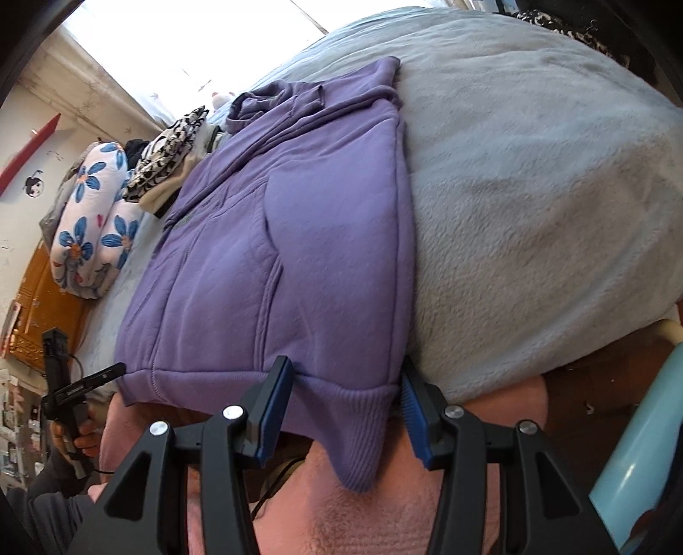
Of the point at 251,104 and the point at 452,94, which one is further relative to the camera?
the point at 251,104

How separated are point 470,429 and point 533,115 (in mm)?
226

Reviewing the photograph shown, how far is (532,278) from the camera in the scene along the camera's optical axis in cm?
8.8

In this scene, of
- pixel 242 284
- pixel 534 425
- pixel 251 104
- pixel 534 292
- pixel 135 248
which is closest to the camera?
pixel 534 425

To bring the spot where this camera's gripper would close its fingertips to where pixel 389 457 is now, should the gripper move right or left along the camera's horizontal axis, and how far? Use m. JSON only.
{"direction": "right", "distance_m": 0.020}

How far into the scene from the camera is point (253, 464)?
0.06 m

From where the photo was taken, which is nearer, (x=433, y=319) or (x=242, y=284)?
(x=433, y=319)

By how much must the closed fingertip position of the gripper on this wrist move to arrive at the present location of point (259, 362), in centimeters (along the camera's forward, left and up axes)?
(1.0, 4.8, -0.2)

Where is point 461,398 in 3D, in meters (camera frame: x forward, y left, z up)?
(0.093, -0.049, -0.043)

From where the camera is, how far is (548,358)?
7.7 cm

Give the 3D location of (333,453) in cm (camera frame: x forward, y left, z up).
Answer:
(10.8, 0.4, -7.6)

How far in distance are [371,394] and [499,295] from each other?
0.218 ft

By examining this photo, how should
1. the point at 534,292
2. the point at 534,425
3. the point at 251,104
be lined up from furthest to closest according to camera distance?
the point at 251,104 > the point at 534,292 > the point at 534,425

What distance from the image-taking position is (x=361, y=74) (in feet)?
1.03

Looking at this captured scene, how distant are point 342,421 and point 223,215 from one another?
10.00 inches

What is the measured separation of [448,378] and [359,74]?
45.4 cm

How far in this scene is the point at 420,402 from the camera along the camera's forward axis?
8.1 cm

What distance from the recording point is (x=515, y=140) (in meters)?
0.12

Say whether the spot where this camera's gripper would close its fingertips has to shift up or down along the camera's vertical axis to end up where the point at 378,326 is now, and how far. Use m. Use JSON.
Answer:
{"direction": "up", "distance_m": 0.023}

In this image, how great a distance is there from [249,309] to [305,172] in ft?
0.42

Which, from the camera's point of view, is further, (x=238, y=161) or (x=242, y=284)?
(x=238, y=161)

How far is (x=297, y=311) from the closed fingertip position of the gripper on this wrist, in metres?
0.04

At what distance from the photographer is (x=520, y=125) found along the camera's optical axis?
5.21 inches

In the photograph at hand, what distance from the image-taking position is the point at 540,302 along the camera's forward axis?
84mm

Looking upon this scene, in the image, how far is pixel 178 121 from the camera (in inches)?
22.51

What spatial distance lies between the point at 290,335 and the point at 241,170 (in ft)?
1.08

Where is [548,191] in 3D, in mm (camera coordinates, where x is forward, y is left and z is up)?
(96, -106, 53)
